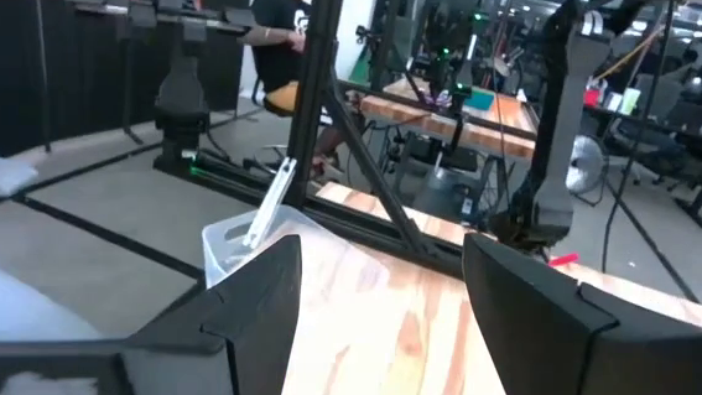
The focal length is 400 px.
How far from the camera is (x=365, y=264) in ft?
2.012

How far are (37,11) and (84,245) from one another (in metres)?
1.357

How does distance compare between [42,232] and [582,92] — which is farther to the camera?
[42,232]

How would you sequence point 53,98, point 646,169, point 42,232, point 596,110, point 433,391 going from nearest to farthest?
1. point 433,391
2. point 42,232
3. point 53,98
4. point 596,110
5. point 646,169

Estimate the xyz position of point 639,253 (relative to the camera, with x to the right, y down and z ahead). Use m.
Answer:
(2.052, 0.396, 2.840)

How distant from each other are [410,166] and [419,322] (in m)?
2.743

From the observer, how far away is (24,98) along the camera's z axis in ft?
7.268

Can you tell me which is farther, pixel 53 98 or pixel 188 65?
pixel 53 98

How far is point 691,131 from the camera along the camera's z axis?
11.390 ft

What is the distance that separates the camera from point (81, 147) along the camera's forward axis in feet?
8.518

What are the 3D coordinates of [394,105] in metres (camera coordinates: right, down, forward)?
(0.178, -0.376, 1.643)

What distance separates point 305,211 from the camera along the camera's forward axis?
697 millimetres

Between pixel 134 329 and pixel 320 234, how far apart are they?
1.138 m

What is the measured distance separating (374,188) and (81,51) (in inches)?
103.00

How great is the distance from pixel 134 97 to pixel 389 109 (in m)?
2.182

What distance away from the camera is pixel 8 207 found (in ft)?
6.222

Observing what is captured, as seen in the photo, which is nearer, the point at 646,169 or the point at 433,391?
the point at 433,391

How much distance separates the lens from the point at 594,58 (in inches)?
20.58

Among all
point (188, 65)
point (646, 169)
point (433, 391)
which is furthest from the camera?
point (646, 169)

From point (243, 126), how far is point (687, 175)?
4321 mm

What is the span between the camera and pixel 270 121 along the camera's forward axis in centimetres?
375.1

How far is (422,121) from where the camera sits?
1.590 metres

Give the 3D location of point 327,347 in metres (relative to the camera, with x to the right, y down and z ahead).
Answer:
(-0.026, 0.168, 0.456)
